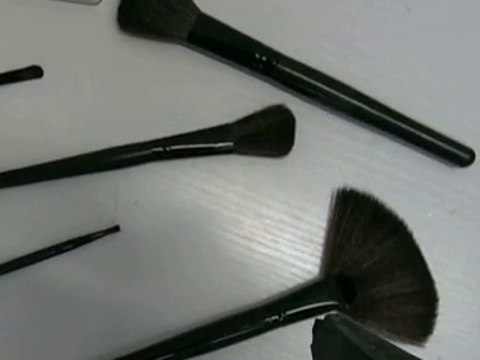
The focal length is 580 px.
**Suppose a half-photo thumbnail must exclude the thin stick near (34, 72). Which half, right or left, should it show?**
Right

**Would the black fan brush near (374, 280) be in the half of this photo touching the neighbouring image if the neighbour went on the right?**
Yes

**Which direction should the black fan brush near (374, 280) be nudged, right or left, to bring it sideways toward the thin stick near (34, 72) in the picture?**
Left

